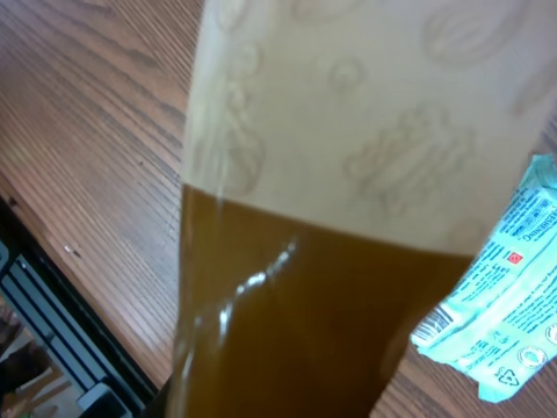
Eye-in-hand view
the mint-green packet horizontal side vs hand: Right.
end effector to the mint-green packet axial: 0.070 m.
